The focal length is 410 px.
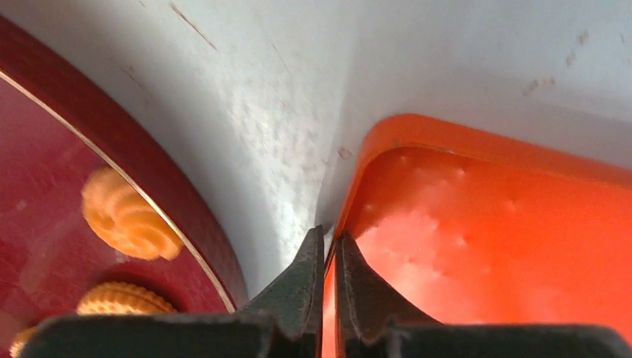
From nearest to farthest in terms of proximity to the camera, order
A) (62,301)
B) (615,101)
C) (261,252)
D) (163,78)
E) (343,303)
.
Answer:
(343,303) → (615,101) → (163,78) → (261,252) → (62,301)

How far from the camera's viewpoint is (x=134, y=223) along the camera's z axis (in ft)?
0.47

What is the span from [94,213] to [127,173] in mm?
40

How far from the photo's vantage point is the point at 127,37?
0.403ft

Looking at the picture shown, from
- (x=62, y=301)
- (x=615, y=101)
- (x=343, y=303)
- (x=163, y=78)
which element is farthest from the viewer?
(x=62, y=301)

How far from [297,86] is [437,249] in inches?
2.91

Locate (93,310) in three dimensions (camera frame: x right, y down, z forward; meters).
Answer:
(-0.100, 0.059, 0.186)

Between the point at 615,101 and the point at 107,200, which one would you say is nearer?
the point at 615,101

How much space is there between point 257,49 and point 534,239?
4.20 inches

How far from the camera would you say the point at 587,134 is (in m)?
0.11

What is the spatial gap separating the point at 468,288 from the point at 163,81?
0.421 ft

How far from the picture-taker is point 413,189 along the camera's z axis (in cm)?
13.1

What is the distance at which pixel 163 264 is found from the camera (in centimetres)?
17.6

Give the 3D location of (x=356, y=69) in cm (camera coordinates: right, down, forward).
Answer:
(1.2, -3.1, 11.6)

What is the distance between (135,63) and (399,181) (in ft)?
0.29

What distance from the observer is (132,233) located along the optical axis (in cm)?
14.4

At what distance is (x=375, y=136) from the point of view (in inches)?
4.76

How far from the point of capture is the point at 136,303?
0.592 feet

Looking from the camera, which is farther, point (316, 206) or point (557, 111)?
point (316, 206)

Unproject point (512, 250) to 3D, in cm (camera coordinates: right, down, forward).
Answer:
(6.7, 2.5, 13.6)

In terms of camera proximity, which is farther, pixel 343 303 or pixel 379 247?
pixel 379 247

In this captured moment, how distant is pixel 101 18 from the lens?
121mm

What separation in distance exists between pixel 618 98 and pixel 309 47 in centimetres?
8.5
